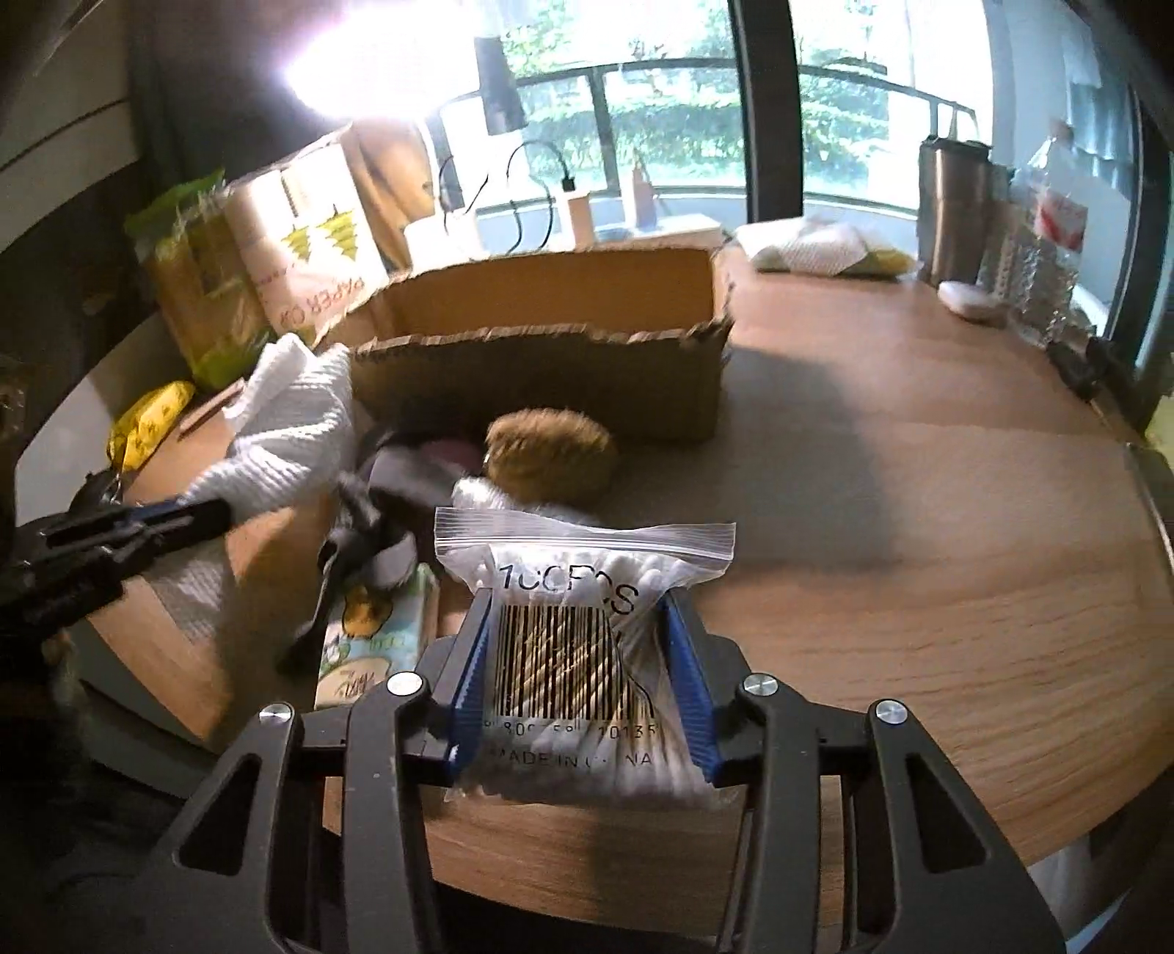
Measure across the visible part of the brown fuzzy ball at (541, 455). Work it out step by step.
Physical span ≈ 5.2 cm
Endpoints: (486, 453), (617, 458)
Span in pixels = √((617 - 486)² + (458 - 453)²) = 131 px
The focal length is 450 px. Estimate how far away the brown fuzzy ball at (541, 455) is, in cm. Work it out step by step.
Distance from the camera = focal length × physical span / span in pixels = 450 × 5.2 / 131 = 17.9 cm
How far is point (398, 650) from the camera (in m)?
0.149
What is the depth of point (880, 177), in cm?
131.2
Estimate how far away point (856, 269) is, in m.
0.351
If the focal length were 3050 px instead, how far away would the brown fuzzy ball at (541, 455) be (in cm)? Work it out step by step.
Distance from the camera = focal length × physical span / span in pixels = 3050 × 5.2 / 131 = 121.1 cm
